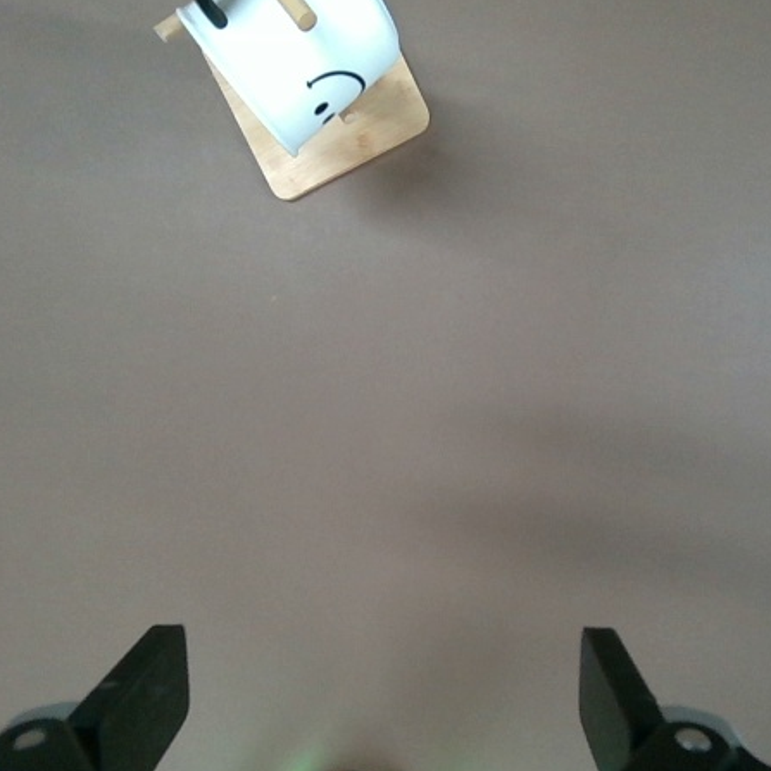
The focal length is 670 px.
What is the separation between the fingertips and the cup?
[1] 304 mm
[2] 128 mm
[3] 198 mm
1

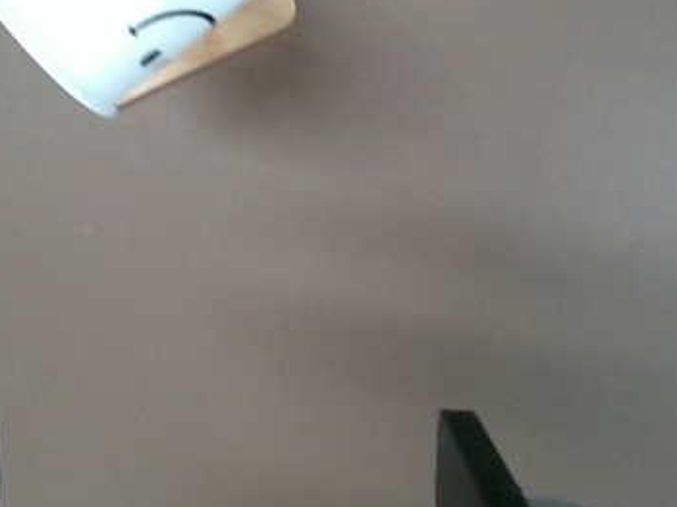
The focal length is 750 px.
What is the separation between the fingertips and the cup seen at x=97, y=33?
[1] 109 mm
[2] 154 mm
2

